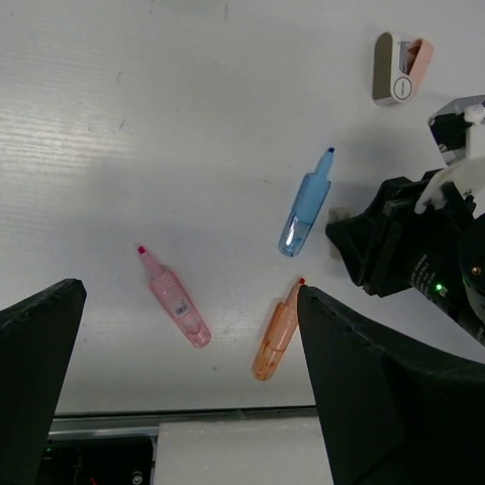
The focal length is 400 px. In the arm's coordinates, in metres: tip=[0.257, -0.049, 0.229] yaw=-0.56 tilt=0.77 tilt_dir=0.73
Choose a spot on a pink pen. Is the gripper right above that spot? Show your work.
Pink pen: pixel (167, 288)
Where the gripper would land: (133, 228)
Offset right in the image ≈ 0.029 m
Offset up in the image ≈ -0.055 m
Image right, in the arm's axes = (cos(yaw), sin(yaw)) = (cos(-0.56), sin(-0.56)) = (0.847, -0.531)
Image up, in the arm's axes = (-sin(yaw), cos(yaw)) = (0.531, 0.847)
Move = offset right × image right + offset up × image up = 0.029 × (0.847, -0.531) + (-0.055) × (0.531, 0.847) = (-0.005, -0.062) m
Target = tip + move = (0.257, -0.049) + (-0.005, -0.062) = (0.252, -0.111) m
Distance to move = √((-0.005)² + (-0.062)²) = 0.062 m
Lined up (within 0.02 m)? 0.062 ≥ 0.02, so no
